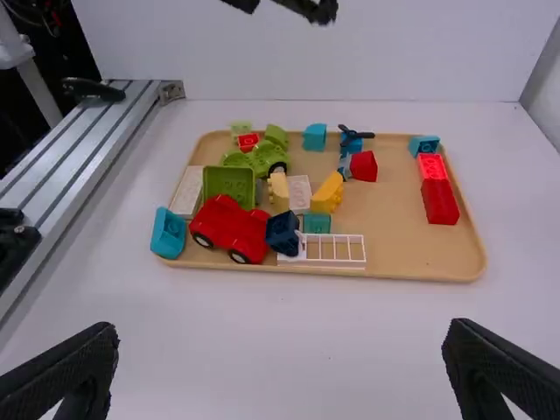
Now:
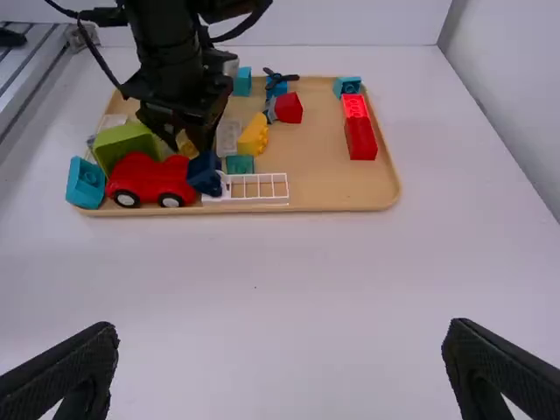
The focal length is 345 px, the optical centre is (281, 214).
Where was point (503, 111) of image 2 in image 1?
out of view
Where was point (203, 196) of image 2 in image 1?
[279, 255]
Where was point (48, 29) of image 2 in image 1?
[144, 85]
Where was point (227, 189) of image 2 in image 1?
[303, 249]
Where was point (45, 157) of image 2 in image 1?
[132, 204]
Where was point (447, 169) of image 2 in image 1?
[539, 240]
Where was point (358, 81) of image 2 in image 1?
[436, 141]
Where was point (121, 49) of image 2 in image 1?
[203, 102]
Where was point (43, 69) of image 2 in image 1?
[137, 121]
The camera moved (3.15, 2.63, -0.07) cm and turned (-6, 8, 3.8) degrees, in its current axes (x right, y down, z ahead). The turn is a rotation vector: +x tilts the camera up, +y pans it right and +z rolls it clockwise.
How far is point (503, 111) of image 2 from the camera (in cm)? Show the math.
Match in image 1: out of view, so can't triangulate
Estimated depth ≈ 50.9 cm
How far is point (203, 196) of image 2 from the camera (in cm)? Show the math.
Match in image 1: (279, 255)
Lens distortion: small
Corrected for the turn = (279, 255) rotated by (6, -8, -3.8) degrees = (232, 221)
Parallax in x = 232 - 203 = 29 px
Pixels from centre = 232 - 281 = -49 px
Depth = (focal length · move right - pixels from centre · move ahead) / parallax = (345 · 3.15 - (-49) · (-0.07)) / 29 = (1086.75 - 3.43) / 29 = 1083.32 / 29 = 37.4 cm
